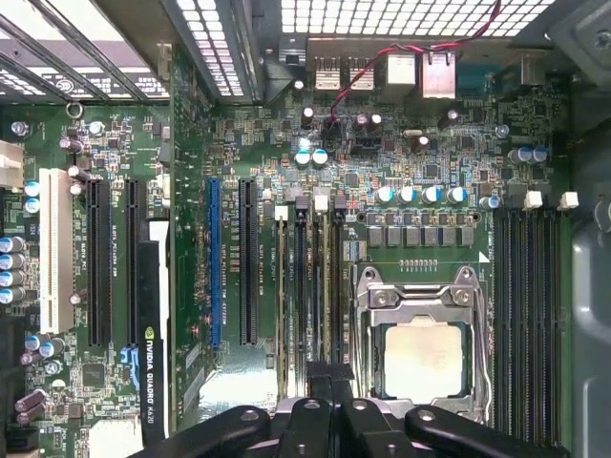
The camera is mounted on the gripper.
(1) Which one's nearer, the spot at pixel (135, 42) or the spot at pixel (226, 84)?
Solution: spot at pixel (135, 42)
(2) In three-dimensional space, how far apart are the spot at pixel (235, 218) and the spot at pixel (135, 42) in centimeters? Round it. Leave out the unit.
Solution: 10
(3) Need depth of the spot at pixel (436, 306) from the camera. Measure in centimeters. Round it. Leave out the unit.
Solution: 21
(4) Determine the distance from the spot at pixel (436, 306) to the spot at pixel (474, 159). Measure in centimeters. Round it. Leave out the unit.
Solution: 9
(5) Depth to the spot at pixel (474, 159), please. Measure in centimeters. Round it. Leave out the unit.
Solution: 22
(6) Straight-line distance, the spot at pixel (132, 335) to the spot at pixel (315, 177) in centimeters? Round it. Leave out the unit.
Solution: 13
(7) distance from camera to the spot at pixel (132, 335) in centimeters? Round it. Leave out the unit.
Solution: 20
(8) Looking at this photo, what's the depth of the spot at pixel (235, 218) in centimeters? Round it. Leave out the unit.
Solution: 21
